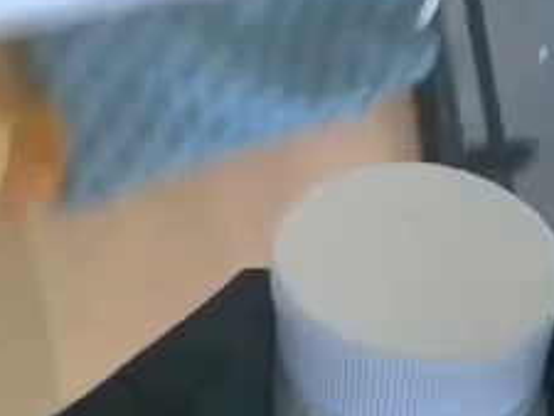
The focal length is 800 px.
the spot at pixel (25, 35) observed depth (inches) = 12
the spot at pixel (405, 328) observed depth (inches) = 3
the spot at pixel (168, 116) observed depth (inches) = 13
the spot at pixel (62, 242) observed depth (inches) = 13
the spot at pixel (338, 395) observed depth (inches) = 4
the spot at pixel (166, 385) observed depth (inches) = 3
